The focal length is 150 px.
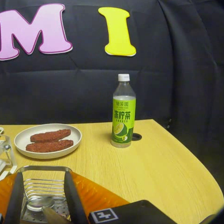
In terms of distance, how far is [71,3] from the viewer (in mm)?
538

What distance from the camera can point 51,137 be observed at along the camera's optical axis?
1.375ft

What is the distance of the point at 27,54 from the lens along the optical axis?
539mm

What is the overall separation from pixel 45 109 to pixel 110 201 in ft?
2.029

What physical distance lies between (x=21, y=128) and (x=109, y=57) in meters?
0.515

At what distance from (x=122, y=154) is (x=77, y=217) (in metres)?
0.318

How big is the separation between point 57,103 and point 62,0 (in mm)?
583

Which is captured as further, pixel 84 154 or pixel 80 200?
pixel 84 154

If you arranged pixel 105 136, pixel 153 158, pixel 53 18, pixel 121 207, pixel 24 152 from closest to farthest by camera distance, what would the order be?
1. pixel 121 207
2. pixel 24 152
3. pixel 153 158
4. pixel 105 136
5. pixel 53 18

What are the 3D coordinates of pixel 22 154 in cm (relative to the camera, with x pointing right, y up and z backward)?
(-22.4, -13.1, -33.5)

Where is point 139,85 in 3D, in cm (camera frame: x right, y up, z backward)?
(14.1, 14.4, -74.3)

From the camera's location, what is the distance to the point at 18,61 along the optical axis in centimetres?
53.3

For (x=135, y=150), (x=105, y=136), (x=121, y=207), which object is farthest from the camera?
(x=105, y=136)

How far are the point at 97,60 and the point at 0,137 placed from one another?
21.02 inches

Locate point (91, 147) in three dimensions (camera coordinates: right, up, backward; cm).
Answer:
(-5.0, -11.2, -40.7)

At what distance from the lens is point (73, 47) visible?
595mm

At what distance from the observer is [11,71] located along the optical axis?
1.760ft

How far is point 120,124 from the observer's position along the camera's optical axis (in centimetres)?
39.6

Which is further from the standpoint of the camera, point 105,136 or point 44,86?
point 44,86

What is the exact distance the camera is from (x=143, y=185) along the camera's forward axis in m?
0.270

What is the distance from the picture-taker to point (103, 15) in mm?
599

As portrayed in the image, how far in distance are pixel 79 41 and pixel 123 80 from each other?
375mm
